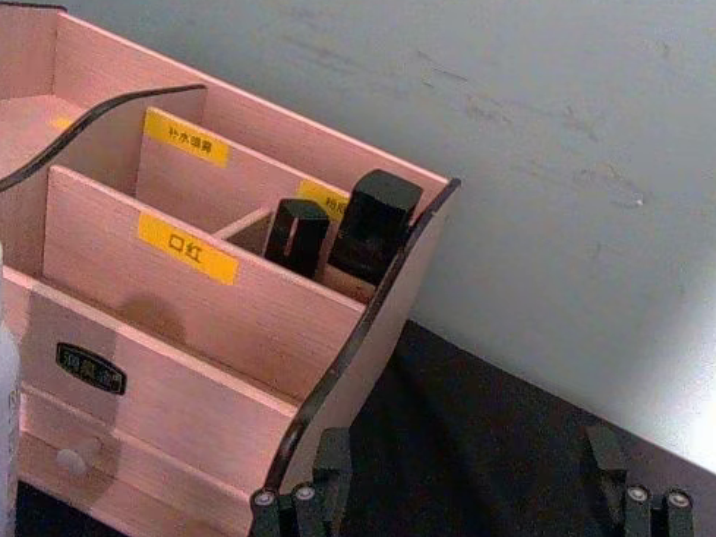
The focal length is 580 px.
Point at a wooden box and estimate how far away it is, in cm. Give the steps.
Position in the image: (132, 174)
Edges: (47, 490), (224, 84)
Size in pixels = sqrt((224 - 47)^2 + (490 - 84)^2) = 443 px
Real size: about 23.1 cm
Distance = focal length * real size / size in pixels = 580 * 23.1 / 443 = 30.2 cm
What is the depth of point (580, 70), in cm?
36.3
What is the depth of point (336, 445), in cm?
15.0
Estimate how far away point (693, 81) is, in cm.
34.8
